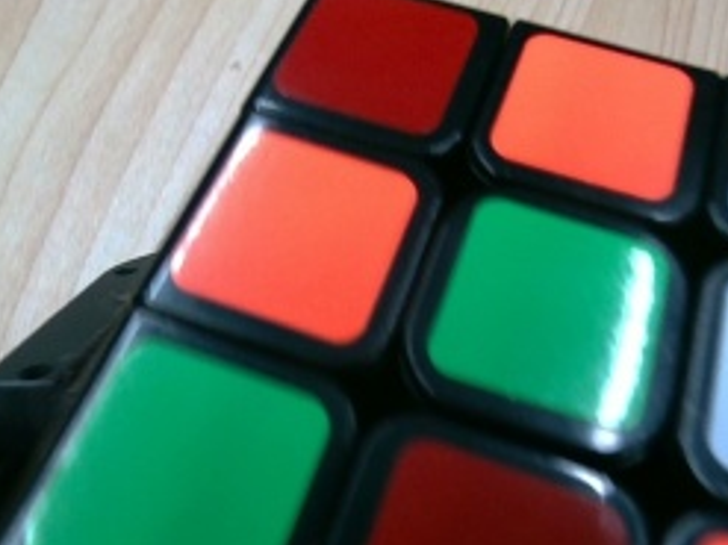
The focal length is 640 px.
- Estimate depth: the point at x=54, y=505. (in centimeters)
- Its depth is about 5.4 cm.
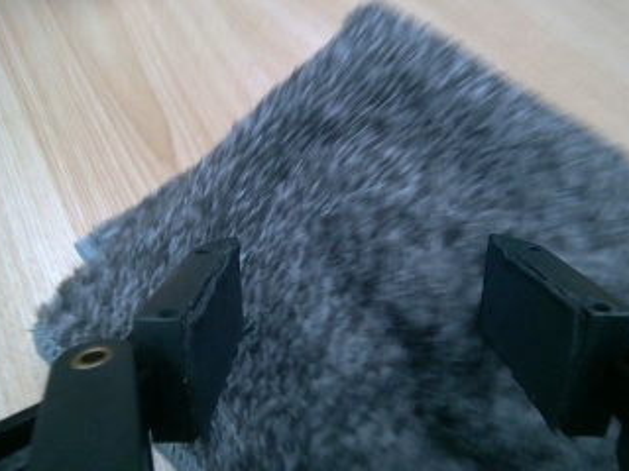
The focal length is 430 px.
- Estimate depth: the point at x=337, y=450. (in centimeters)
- Its depth is about 8.8 cm.
